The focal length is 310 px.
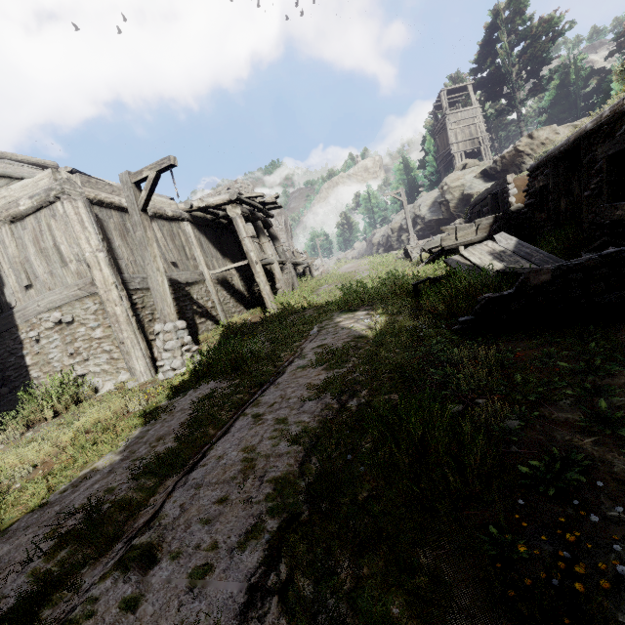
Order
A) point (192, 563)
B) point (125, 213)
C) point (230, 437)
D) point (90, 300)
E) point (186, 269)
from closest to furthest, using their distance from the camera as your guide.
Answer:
1. point (192, 563)
2. point (230, 437)
3. point (90, 300)
4. point (125, 213)
5. point (186, 269)

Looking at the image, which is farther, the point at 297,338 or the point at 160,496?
the point at 297,338

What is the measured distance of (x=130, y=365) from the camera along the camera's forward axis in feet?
25.0

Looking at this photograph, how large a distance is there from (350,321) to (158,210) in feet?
26.8

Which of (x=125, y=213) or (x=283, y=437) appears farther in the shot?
(x=125, y=213)

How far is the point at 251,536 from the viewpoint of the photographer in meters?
2.09

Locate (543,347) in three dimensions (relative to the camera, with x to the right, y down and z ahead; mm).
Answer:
(2815, 423, 3809)

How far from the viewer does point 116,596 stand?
1985mm

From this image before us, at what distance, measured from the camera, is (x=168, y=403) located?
4.95m

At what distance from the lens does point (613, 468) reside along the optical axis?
6.64 feet

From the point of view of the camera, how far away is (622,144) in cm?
514

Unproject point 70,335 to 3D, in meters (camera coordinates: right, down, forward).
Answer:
(-6.22, 0.59, 8.05)

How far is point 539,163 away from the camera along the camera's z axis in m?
10.0

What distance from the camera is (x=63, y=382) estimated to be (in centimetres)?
752

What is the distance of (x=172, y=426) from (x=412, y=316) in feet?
15.9

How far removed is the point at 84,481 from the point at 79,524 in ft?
2.59

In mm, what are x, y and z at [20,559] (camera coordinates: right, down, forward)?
(-2368, 2003, 2539)

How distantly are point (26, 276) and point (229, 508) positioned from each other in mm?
9015

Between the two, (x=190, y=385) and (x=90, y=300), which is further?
(x=90, y=300)

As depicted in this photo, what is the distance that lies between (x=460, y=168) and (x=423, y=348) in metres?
24.5

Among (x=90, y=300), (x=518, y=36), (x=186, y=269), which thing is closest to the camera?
(x=90, y=300)

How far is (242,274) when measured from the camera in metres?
16.1

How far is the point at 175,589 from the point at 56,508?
2.09m
